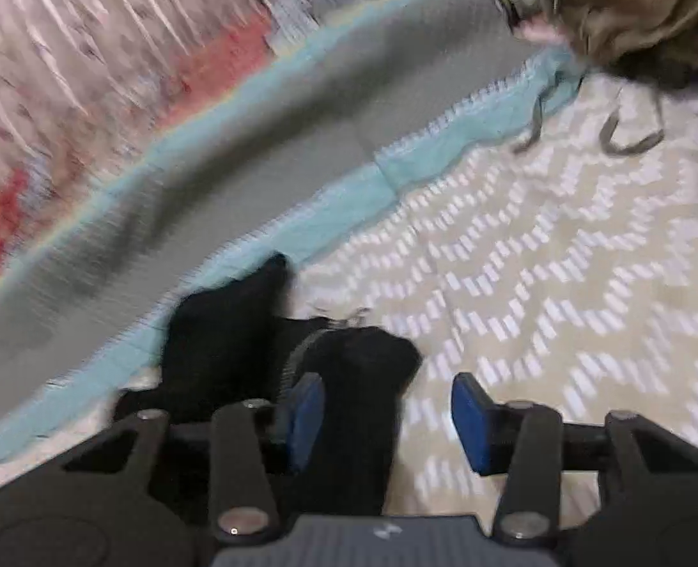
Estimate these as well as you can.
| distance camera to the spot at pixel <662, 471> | 67 millimetres |
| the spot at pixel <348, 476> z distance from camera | 175 millimetres |
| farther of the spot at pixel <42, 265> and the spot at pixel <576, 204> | the spot at pixel <42, 265> |
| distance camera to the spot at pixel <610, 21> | 267 millimetres |
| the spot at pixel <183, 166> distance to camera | 591 millimetres |
